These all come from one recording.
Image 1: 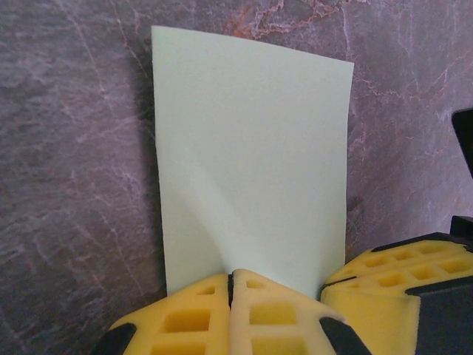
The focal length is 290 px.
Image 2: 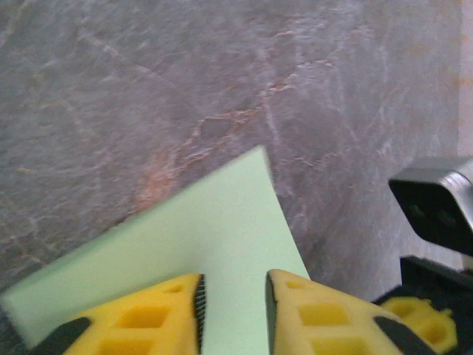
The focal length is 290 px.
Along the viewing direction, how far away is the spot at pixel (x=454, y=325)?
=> 0.124m, roughly.
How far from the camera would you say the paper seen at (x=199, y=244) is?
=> Depth: 0.100m.
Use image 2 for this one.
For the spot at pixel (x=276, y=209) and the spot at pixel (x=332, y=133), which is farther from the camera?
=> Probably the spot at pixel (x=332, y=133).
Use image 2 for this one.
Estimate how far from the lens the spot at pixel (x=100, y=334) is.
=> Approximately 0.060m.
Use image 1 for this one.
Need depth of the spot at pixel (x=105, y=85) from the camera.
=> That's 0.065m.
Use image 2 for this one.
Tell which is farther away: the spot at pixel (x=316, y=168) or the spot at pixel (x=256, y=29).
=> The spot at pixel (x=316, y=168).
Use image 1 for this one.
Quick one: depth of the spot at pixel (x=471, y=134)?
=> Close to 0.139m.
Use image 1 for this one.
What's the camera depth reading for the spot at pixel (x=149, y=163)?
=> It's about 0.073m away.
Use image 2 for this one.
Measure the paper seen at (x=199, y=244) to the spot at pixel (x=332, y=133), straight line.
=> My estimate is 0.106m.
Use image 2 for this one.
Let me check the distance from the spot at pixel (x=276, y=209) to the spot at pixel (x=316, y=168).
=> approx 0.039m
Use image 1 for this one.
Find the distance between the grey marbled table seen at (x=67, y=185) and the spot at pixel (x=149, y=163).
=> Roughly 0.019m in a straight line.
